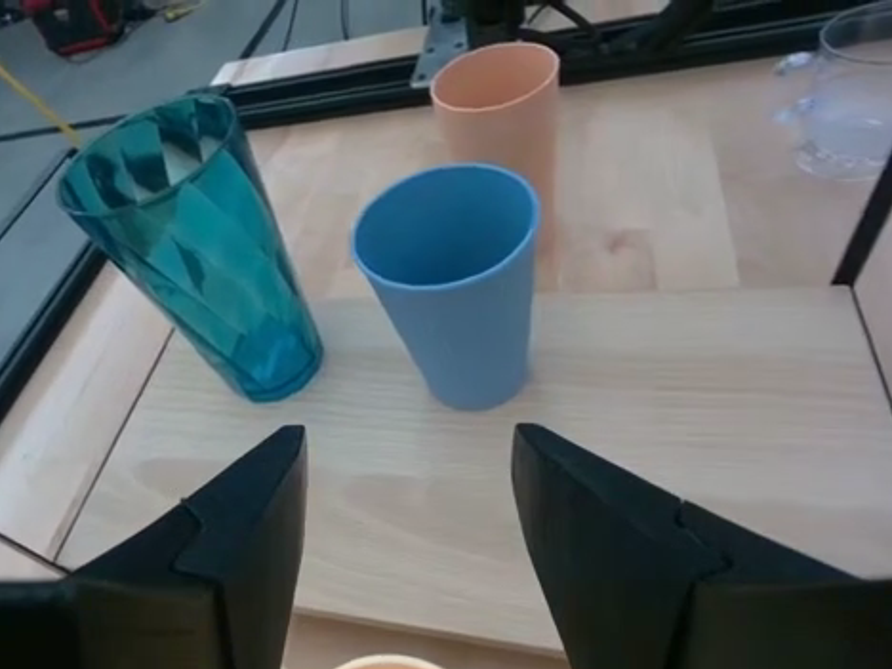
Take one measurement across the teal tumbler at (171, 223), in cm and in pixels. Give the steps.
Real span ≈ 15.2 cm
Edges: (133, 117), (232, 388)
Span in the image = √((232 − 133)² + (388 − 117)²) = 289 px
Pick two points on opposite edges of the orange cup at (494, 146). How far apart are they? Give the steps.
Real span ≈ 6.7 cm
Edges: (449, 145), (556, 148)
Span in the image = √((556 − 449)² + (148 − 145)²) = 107 px
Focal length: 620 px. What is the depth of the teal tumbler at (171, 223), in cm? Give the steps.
Depth = focal length × real span ÷ span in the image = 620 × 15.2 ÷ 289 = 32.6 cm
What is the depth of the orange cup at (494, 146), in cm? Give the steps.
Depth = focal length × real span ÷ span in the image = 620 × 6.7 ÷ 107 = 38.8 cm
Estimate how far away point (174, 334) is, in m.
0.435
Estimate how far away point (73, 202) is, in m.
0.272
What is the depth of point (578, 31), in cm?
59.3
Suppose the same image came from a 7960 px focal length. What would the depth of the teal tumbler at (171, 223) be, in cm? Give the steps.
Depth = focal length × real span ÷ span in the image = 7960 × 15.2 ÷ 289 = 418.7 cm
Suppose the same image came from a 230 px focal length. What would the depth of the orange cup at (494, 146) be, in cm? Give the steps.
Depth = focal length × real span ÷ span in the image = 230 × 6.7 ÷ 107 = 14.4 cm
